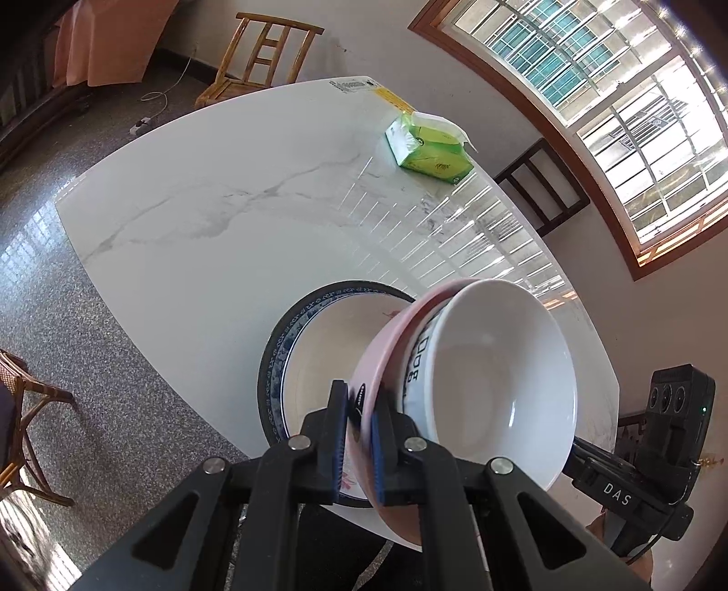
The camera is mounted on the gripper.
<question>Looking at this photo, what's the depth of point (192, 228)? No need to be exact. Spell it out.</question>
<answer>twenty-three centimetres</answer>
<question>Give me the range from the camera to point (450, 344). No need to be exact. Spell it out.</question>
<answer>fifteen centimetres</answer>
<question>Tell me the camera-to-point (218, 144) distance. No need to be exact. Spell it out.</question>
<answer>twenty-seven centimetres</answer>
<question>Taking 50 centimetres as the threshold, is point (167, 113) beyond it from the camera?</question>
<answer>yes</answer>
